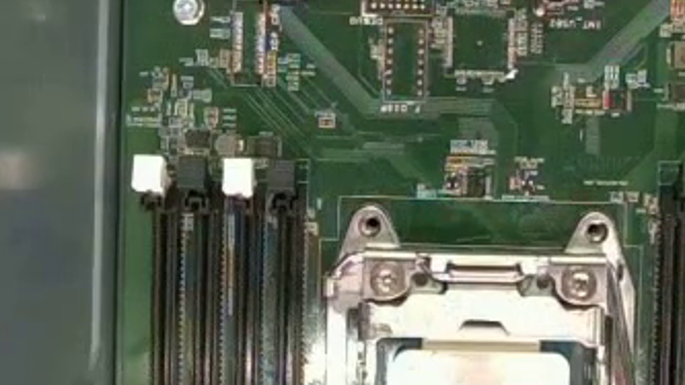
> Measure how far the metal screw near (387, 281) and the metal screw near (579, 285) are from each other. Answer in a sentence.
My estimate is 47 millimetres.
